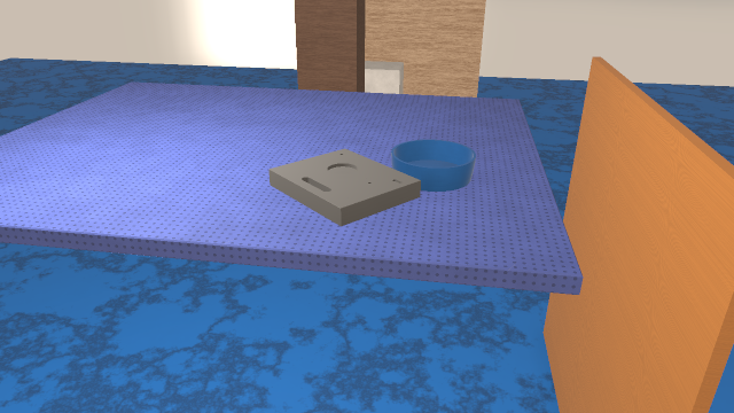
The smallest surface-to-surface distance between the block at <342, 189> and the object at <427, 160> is 0.8 cm.
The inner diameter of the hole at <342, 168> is 5.1 cm.
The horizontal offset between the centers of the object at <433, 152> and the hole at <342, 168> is 16.1 cm.
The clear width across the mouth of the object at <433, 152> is 13.7 cm.
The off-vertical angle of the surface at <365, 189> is 90°.
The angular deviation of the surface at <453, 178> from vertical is 7°.
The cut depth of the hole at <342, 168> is 0.6 cm.
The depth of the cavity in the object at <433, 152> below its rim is 3.7 cm.
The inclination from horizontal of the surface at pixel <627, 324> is 90°.
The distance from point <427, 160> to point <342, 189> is 24.6 cm.
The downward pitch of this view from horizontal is 25°.
